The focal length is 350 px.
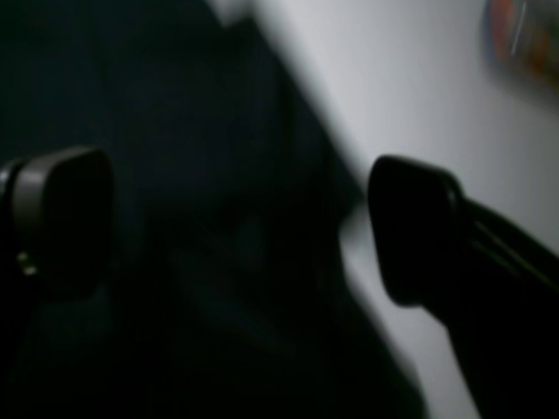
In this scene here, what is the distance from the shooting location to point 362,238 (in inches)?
10.96

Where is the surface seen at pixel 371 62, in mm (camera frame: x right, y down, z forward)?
(93, -152, 372)

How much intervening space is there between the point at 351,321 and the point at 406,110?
22.0cm

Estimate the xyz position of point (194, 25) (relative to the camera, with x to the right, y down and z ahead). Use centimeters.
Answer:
(-7.6, -16.4, 30.0)

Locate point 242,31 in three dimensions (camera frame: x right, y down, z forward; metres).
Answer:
(-0.035, -0.165, 0.319)

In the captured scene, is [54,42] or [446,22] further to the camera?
[446,22]

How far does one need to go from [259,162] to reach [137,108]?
10.2 cm

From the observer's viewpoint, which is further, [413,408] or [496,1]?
[496,1]

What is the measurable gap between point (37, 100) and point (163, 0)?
15.0 cm

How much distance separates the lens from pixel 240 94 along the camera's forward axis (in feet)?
0.945

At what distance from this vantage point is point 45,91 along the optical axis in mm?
228

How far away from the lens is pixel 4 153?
203mm

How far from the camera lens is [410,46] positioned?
40.1cm

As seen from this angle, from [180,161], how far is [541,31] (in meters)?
0.479

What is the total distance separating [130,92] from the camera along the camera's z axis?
0.835ft

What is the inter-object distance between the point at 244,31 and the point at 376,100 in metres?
0.143

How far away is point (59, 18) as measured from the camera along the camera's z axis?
0.252m

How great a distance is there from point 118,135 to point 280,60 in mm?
164

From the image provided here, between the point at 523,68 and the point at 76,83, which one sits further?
the point at 523,68

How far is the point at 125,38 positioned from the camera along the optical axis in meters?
0.269

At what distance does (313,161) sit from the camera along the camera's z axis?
0.286 metres
